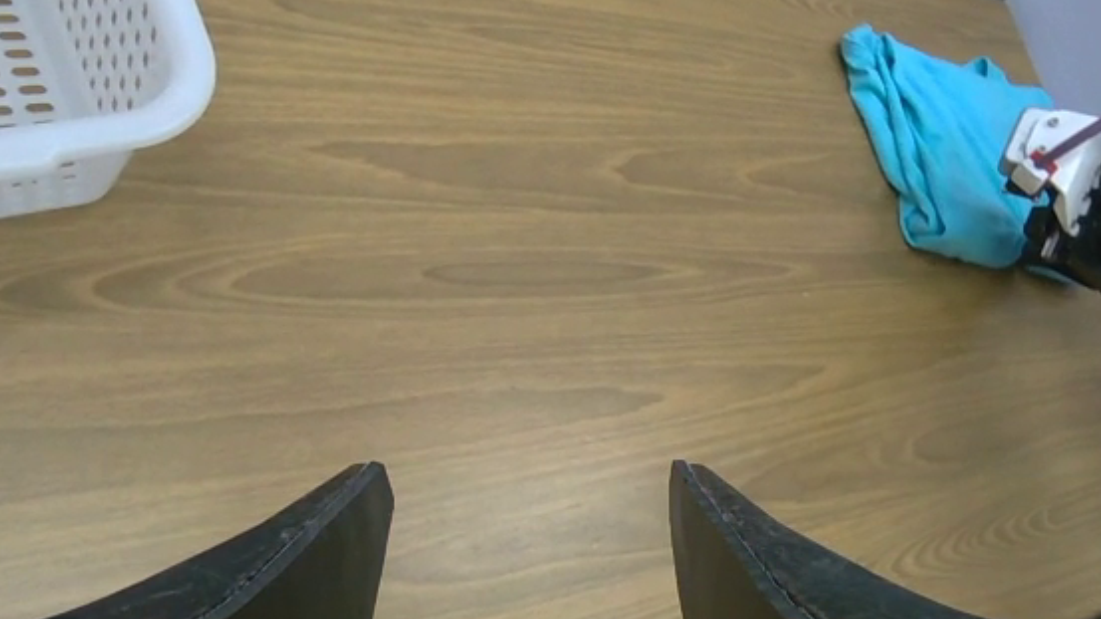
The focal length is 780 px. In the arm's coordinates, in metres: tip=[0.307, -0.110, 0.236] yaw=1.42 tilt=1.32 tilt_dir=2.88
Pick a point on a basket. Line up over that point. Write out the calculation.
Basket: pixel (64, 52)
Spot straight below the gripper: (332, 617)
Error right in the image ~ -0.151 m
Error up in the image ~ 0.237 m
Image right, in the arm's axes = (cos(yaw), sin(yaw)) = (cos(1.42), sin(1.42)) = (0.150, 0.989)
Image up, in the arm's axes = (-sin(yaw), cos(yaw)) = (-0.989, 0.150)
Move = error right * image right + error up * image up = -0.151 * (0.150, 0.989) + 0.237 * (-0.989, 0.150) = (-0.257, -0.114) m
Goal = tip + move = (0.307, -0.110) + (-0.257, -0.114) = (0.050, -0.224) m
Length of the move = sqrt((-0.257)**2 + (-0.114)**2) = 0.281 m
Lined up before moving (within 0.02 m)? 0.281 >= 0.02, so no
